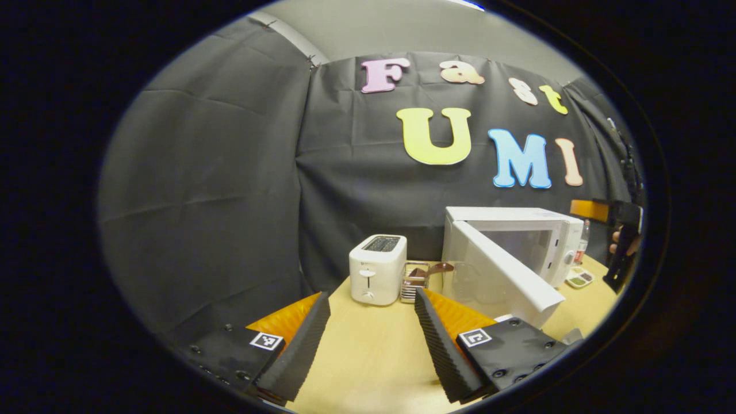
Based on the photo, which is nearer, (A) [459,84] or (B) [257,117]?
(B) [257,117]

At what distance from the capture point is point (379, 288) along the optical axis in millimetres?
437

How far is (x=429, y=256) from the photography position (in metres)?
0.771

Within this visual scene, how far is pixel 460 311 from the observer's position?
9.4 cm

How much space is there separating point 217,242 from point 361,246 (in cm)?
47.2

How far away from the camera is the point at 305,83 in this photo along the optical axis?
78.9cm

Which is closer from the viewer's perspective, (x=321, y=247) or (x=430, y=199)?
(x=430, y=199)

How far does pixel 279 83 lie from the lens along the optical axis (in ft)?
2.027

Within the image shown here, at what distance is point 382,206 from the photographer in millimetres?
775

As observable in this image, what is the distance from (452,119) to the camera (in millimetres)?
678

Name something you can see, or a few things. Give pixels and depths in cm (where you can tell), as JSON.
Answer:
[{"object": "wooden table", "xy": [368, 356]}, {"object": "small wire rack", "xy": [415, 280]}, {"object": "bottle", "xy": [583, 241]}, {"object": "white microwave", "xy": [517, 241]}, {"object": "white toaster", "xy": [377, 269], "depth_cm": 43.0}]

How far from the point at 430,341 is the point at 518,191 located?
897 mm

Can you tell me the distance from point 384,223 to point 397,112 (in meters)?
0.592

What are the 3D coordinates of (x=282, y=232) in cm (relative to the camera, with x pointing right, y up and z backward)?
(-36.9, -10.2, -71.8)

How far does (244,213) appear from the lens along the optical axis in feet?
1.797

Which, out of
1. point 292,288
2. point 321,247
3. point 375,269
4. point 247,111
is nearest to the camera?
point 375,269

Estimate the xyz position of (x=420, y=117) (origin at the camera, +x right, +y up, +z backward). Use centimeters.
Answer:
(23.1, 48.5, -71.5)

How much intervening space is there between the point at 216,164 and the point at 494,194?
1.096 meters
